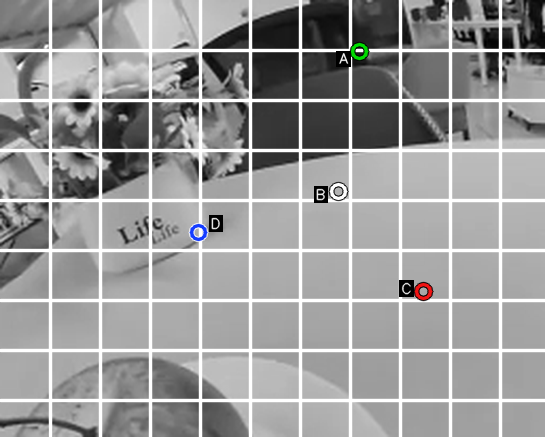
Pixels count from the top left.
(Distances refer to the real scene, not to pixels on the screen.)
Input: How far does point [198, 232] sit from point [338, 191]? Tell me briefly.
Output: Going straight from point [338, 191] to point [198, 232] covers 13.9 cm.
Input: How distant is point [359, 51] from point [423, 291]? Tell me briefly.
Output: Straight-line distance, point [423, 291] to point [359, 51]: 90.8 cm.
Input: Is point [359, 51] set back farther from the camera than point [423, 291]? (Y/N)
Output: Y
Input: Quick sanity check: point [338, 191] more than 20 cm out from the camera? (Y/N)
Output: Y
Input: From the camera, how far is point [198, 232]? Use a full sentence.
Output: In this image, the depth of point [198, 232] is roughly 30.1 cm.
